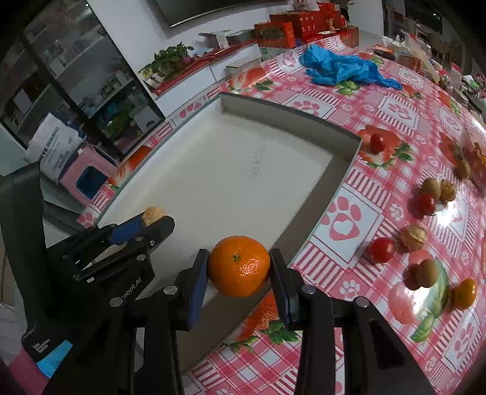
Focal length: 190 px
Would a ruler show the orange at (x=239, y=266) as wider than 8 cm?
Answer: no
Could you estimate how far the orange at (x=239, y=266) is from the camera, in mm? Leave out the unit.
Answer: 101
